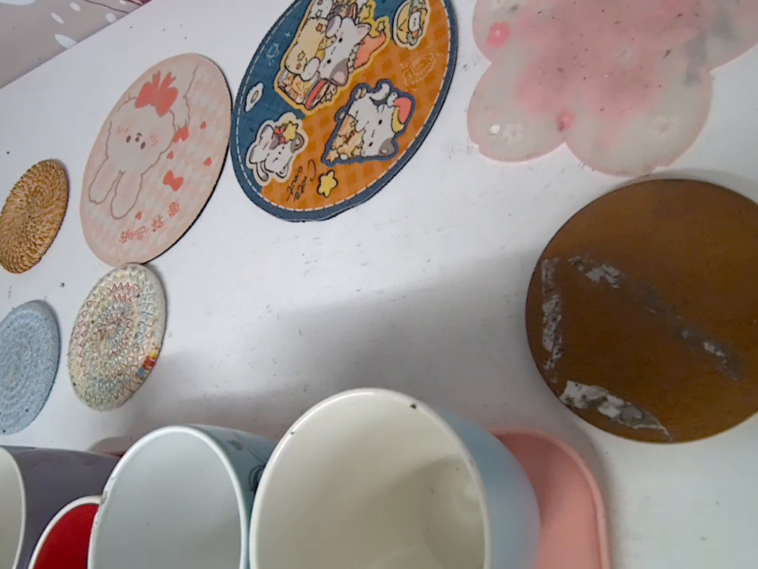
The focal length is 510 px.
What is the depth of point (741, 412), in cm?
19.8
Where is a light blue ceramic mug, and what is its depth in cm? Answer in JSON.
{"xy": [171, 525], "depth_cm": 22.0}
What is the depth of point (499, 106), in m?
0.29
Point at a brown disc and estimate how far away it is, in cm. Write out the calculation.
Location: (669, 301)
Edge pixels: (668, 179), (668, 441)
Apparent size = 441 - 179 = 262 px
Physical size ~ 10.8 cm
Distance from the camera = focal length * physical size / apparent size = 510 * 10.8 / 262 = 21.0 cm
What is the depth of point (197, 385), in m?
0.35
